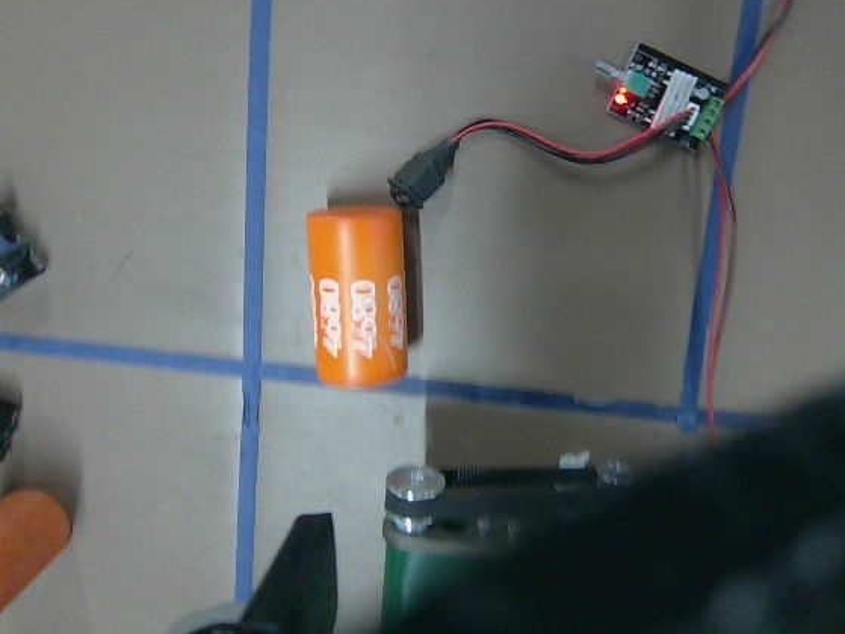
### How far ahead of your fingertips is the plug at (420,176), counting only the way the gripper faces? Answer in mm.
192

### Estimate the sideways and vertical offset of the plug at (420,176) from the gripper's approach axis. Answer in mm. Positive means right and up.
[-47, 84]

